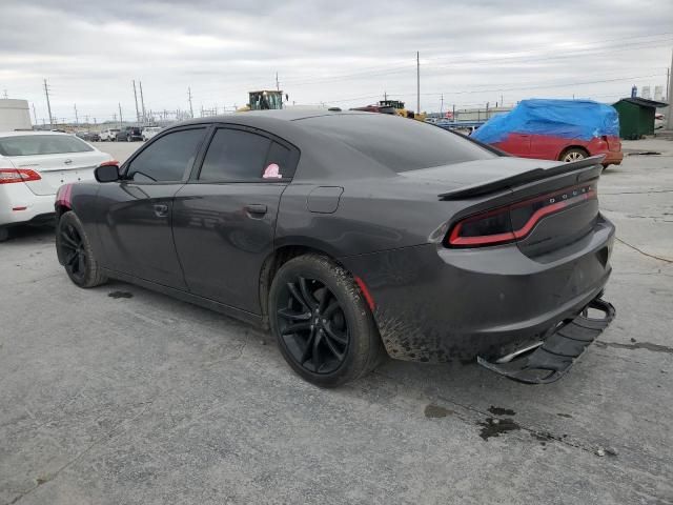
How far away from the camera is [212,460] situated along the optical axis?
7.87 ft

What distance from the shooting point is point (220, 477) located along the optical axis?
7.48ft

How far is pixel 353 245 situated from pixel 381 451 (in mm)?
949

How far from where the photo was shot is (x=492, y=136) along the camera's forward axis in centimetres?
1322

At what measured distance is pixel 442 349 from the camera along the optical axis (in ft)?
8.11

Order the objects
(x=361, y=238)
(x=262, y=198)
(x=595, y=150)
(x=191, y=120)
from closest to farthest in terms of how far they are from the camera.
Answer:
1. (x=361, y=238)
2. (x=262, y=198)
3. (x=191, y=120)
4. (x=595, y=150)

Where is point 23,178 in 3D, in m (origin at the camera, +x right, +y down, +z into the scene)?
(-3.86, -0.92, 6.67)

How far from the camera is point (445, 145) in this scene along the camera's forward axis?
3.43 metres

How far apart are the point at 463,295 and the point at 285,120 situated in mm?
1594

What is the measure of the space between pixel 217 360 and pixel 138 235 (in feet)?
3.99

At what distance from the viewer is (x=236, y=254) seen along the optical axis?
10.6ft

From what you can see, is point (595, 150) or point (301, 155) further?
point (595, 150)

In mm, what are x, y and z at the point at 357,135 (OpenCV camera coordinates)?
(119, -682, 3141)

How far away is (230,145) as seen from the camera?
3438 millimetres

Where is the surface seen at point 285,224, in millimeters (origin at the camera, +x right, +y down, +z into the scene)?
(-273, -149, 2887)

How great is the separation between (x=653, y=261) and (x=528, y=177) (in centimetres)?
357

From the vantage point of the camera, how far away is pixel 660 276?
474cm

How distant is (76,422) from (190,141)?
6.35 feet

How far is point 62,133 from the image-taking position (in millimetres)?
7938

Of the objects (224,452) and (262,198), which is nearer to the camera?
(224,452)

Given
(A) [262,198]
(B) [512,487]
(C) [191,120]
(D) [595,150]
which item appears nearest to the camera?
(B) [512,487]

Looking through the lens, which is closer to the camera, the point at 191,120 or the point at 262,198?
the point at 262,198

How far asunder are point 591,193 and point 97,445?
2827 mm
